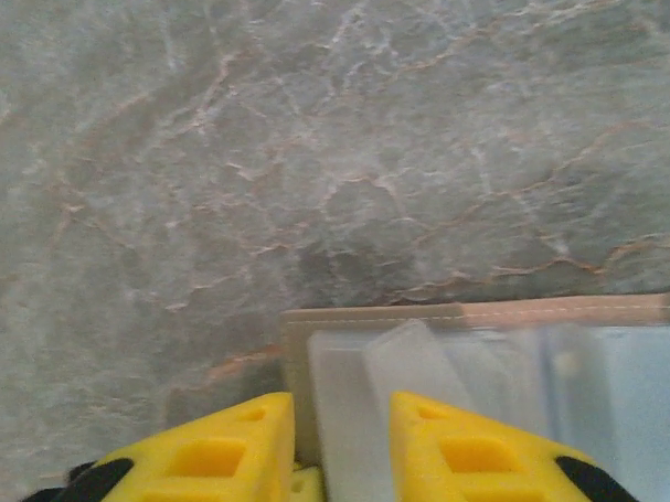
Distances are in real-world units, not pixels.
The Euclidean distance from the spot at x=553, y=73 to the spot at x=484, y=330 measures 6.3 cm.
The real-world distance between the spot at x=319, y=473 and the spot at x=634, y=65 is approximately 13.5 cm.
Of the spot at x=125, y=82 and the spot at x=613, y=136, the one sitting further away is the spot at x=125, y=82.
From the lens, the spot at x=553, y=73 is about 10.0 cm away.
